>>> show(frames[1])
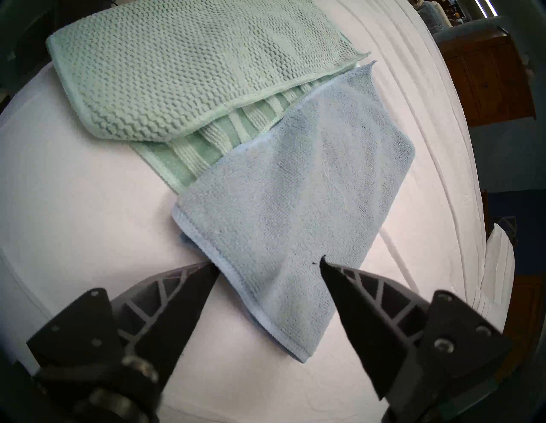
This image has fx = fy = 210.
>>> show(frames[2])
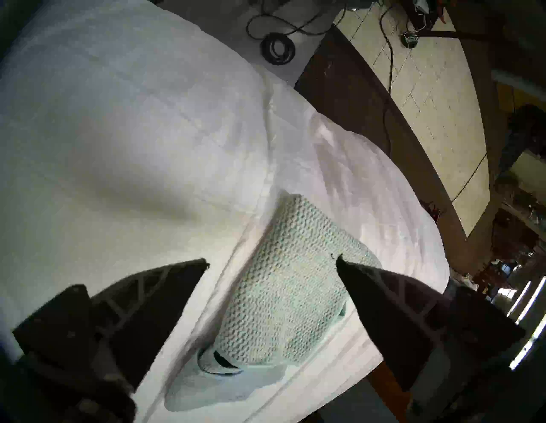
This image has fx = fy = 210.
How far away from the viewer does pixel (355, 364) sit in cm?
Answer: 45.4 cm
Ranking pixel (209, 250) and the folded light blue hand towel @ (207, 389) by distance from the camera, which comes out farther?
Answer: the folded light blue hand towel @ (207, 389)
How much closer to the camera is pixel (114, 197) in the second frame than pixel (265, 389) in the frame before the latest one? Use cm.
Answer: 3.1 cm
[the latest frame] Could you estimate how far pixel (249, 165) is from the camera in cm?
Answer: 16.6 cm
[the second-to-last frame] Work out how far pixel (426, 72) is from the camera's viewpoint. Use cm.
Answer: 36.4 cm
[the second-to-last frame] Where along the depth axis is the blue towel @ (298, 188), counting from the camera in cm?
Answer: 15.3 cm
